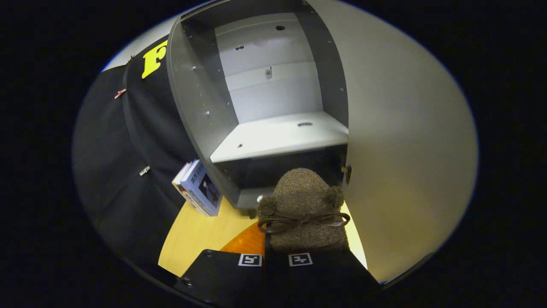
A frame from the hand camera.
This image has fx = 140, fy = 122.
### I want the one farther from the camera, the open shoe cabinet seen at (194,107) or the spot at pixel (222,244). Tell me briefly.
Looks like the spot at pixel (222,244).

### Which is closest to the camera between the spot at pixel (354,245) and the spot at pixel (312,81)? Tell me briefly.
That's the spot at pixel (354,245).

### Measure the open shoe cabinet seen at (194,107) to the spot at pixel (192,110), straight line. Tell me briefly.
My estimate is 0.5 inches.

### In this picture, how far from the camera is the spot at pixel (310,78)? Tell me briefly.
Close to 16.1 inches.

### Camera distance of the spot at pixel (198,205)? Tell me briefly.
Somewhere near 18.2 inches.

